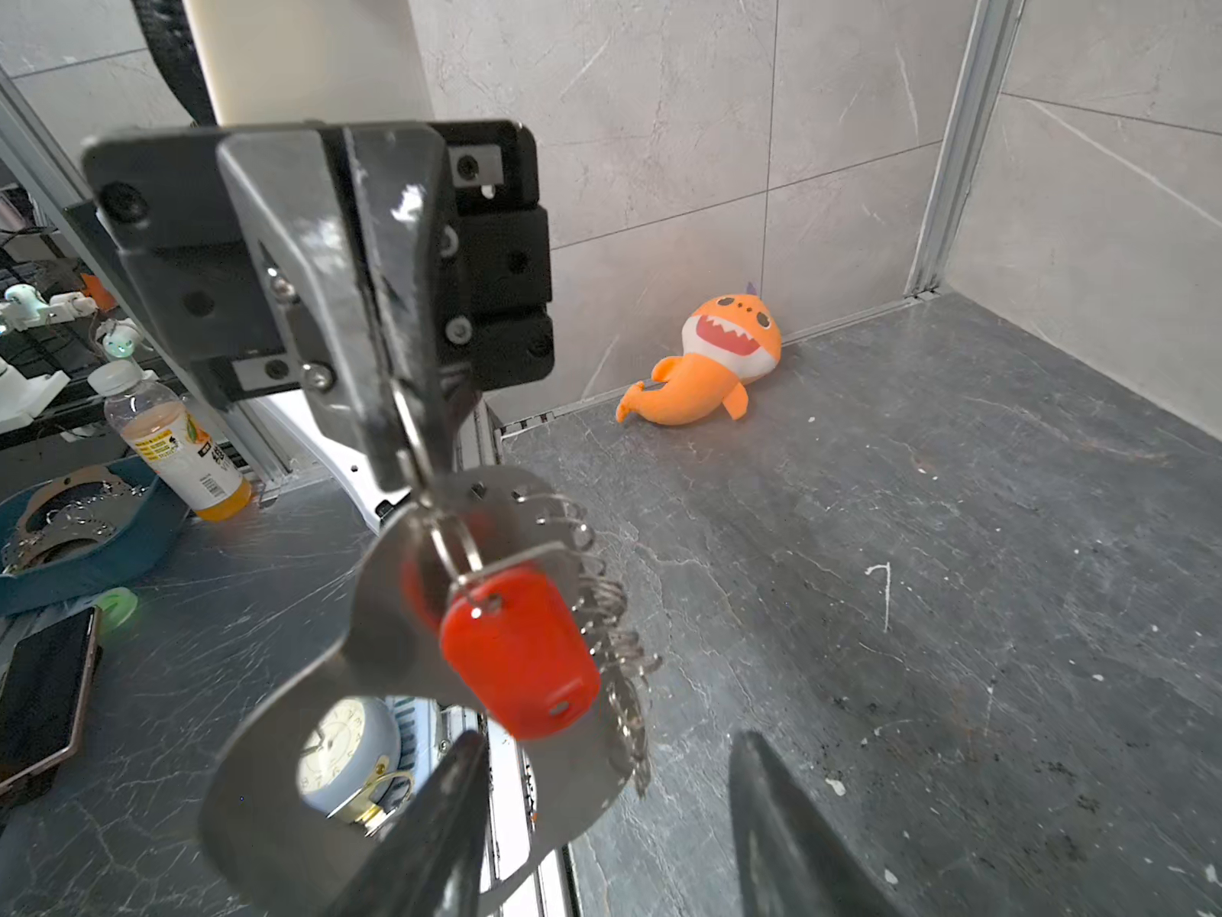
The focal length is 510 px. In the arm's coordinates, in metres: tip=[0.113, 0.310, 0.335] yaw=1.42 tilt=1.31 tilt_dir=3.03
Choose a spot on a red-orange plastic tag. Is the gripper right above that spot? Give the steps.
Red-orange plastic tag: at (517, 650)
Spot straight below the gripper: below the picture
Error right in the picture ≈ -0.012 m
Error up in the picture ≈ 0.008 m
Picture right, in the arm's axes = (cos(yaw), sin(yaw)) = (cos(1.42), sin(1.42)) = (0.150, 0.989)
Picture up, in the arm's axes = (-sin(yaw), cos(yaw)) = (-0.989, 0.150)
Move = error right · picture right + error up · picture up = -0.012 · (0.150, 0.989) + 0.008 · (-0.989, 0.150) = (-0.010, -0.011) m
New position = tip + move = (0.113, 0.310) + (-0.010, -0.011) = (0.103, 0.299) m
Distance to move = √((-0.010)² + (-0.011)²) = 0.015 m
Lined up (within 0.02 m)? 0.015 < 0.02, so yes
